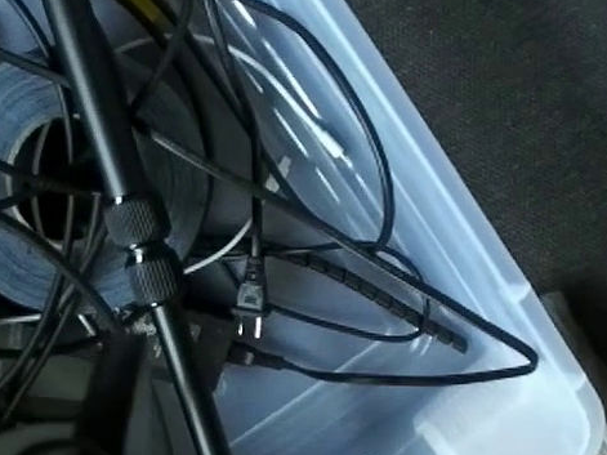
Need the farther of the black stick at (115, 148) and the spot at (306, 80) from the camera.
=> The spot at (306, 80).
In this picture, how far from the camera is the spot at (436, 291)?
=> Approximately 52.3 centimeters.
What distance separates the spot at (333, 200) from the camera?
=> Approximately 57.6 centimeters.
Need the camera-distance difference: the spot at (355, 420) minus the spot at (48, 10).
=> Approximately 18.5 centimeters.
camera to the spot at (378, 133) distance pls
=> Approximately 48.0 centimeters.
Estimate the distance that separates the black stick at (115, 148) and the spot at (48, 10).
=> Approximately 7.4 centimeters.
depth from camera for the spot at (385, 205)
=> Approximately 49.4 centimeters.
